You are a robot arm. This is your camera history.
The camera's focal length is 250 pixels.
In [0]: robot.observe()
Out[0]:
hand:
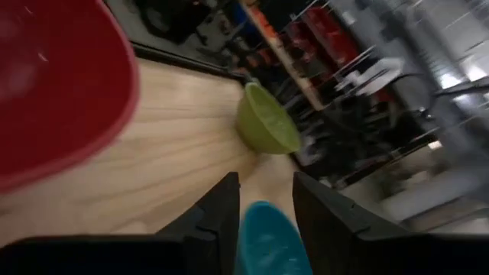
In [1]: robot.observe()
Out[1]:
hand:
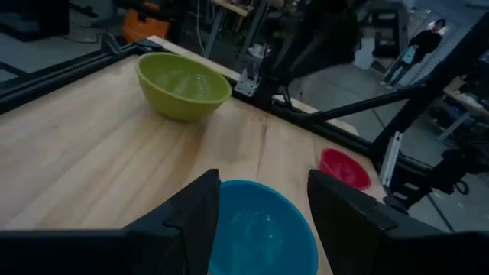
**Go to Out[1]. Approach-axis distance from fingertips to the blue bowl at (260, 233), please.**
The blue bowl at (260, 233) lies ahead of the gripper tips, along the gripper axis, by 17.9 cm.

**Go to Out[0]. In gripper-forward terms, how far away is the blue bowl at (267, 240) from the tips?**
Depth-wise, along the approach, the blue bowl at (267, 240) lies in front of the fingers by 18.8 cm.

